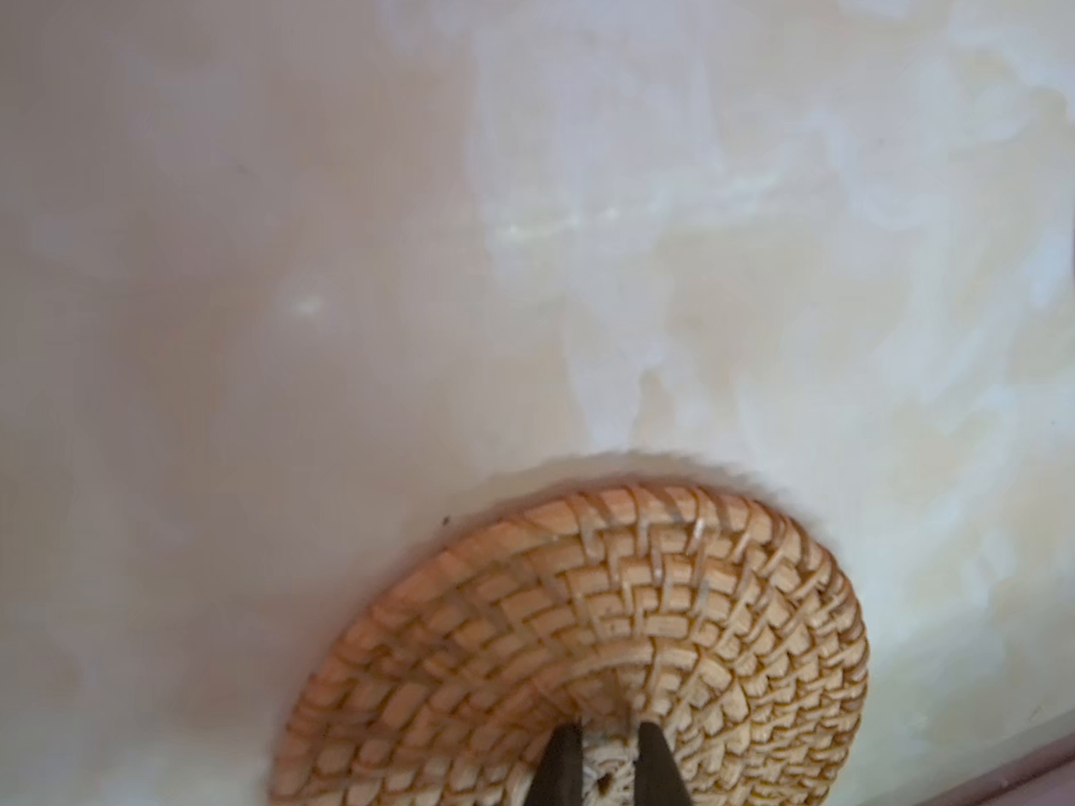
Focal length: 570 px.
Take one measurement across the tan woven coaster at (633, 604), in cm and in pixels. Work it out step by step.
Actual span ≈ 10.4 cm
Edge pixels: (291, 717), (859, 711)
Span in the image = √((859 - 291)² + (717 - 711)²) = 568 px
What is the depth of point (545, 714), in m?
0.092
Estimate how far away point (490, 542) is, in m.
0.083
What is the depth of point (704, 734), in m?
0.105
